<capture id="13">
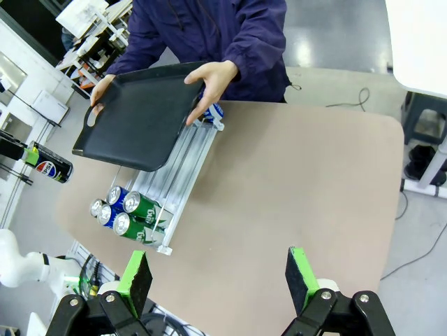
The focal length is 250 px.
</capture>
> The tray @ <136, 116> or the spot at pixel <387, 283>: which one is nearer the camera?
It looks like the tray @ <136, 116> is nearer.
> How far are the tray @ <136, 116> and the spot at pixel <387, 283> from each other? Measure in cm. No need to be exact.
Roughly 136 cm.
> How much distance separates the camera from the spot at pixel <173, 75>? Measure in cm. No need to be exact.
The depth is 59 cm.
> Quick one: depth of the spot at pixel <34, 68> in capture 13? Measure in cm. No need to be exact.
Approximately 318 cm.
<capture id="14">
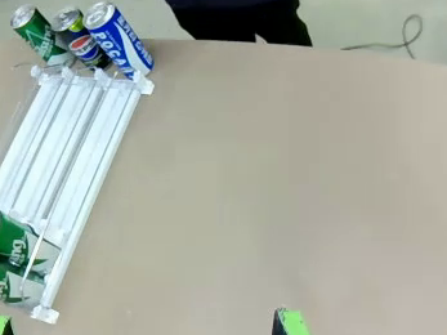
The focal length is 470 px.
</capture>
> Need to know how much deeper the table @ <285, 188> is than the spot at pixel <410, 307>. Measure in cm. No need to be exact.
Close to 10 cm.
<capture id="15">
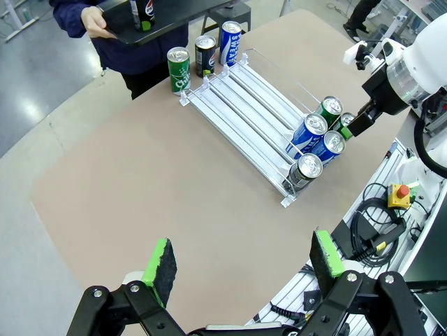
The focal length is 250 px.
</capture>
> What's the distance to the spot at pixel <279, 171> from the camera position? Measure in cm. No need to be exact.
The camera is 60 cm from the spot at pixel <279, 171>.
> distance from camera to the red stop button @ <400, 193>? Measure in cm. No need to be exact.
I'd say 68 cm.
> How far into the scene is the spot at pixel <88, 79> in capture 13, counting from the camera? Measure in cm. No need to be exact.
It's roughly 295 cm from the lens.
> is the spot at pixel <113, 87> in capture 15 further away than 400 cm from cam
no
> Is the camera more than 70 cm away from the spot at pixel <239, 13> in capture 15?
yes
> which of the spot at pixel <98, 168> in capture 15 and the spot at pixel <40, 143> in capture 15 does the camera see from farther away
The spot at pixel <40, 143> in capture 15, by depth.
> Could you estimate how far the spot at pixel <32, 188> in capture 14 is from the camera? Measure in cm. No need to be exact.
Somewhere near 68 cm.
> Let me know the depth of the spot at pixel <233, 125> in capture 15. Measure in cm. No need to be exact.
Estimated at 63 cm.
